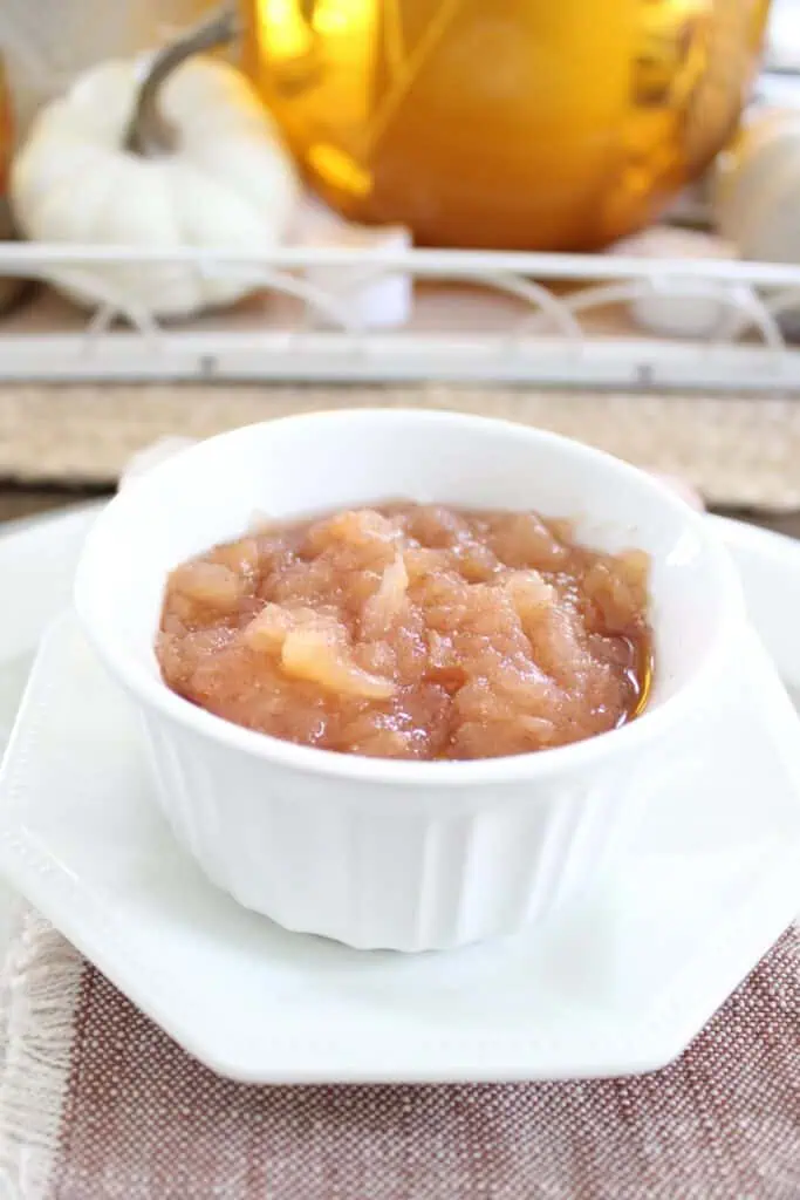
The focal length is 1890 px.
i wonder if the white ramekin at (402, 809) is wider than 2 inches yes
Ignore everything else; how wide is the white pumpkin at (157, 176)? That'd be about 2.8 inches.
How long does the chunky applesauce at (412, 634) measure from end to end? around 3.1 inches
